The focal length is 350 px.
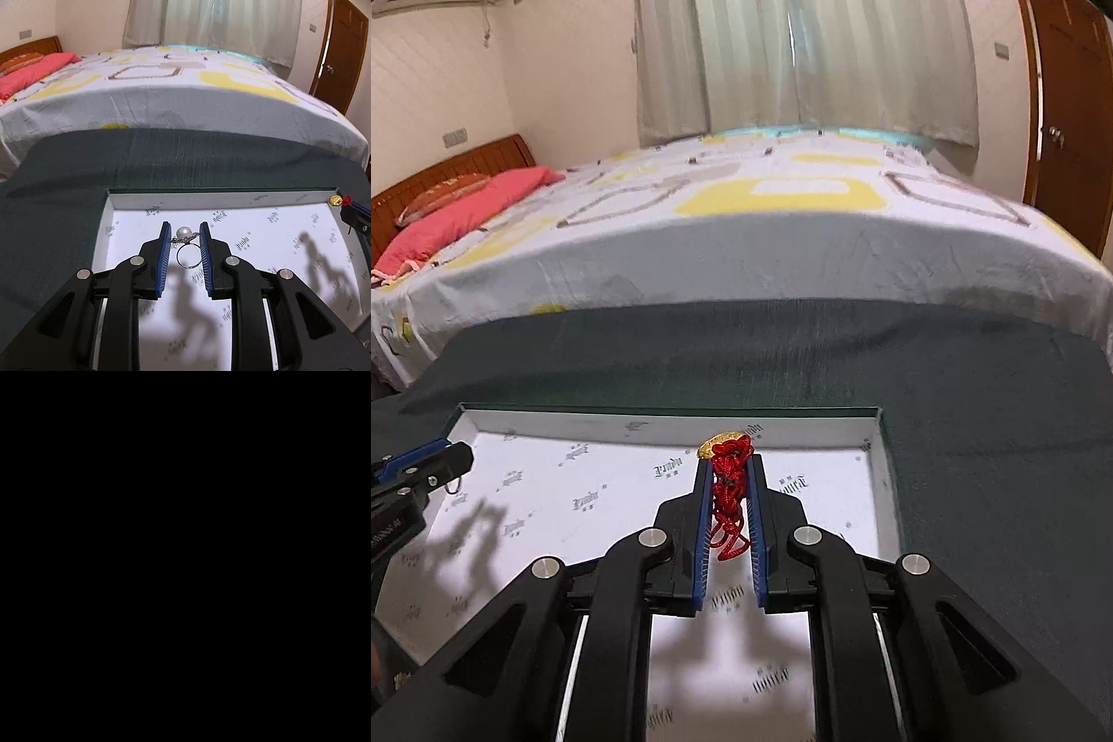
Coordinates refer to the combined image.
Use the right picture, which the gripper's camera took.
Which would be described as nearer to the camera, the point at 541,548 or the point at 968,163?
the point at 541,548

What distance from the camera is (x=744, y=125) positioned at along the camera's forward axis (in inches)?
53.42

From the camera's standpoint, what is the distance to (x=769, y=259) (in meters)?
0.36

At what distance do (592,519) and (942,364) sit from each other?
11.58 inches

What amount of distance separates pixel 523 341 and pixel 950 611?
0.47 metres

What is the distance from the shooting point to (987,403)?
22.8 cm

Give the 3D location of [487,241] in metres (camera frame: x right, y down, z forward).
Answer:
(-0.579, -0.307, 0.610)

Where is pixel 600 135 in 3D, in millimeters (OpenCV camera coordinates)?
(-769, -1318, 1504)

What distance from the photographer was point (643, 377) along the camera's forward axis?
0.30 meters

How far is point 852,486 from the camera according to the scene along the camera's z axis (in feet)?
0.61

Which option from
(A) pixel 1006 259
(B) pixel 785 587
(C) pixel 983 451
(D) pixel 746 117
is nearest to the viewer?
(B) pixel 785 587

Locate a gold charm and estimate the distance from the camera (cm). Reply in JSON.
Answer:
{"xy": [720, 444], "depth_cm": 13.3}

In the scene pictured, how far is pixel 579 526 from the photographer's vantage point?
7.17 inches

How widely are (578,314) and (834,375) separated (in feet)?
1.04

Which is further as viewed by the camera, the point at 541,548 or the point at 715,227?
the point at 715,227

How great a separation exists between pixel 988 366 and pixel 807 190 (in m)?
0.31

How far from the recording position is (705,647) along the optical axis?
128 mm

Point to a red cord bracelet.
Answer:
(729, 503)

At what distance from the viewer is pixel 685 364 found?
30.6 cm
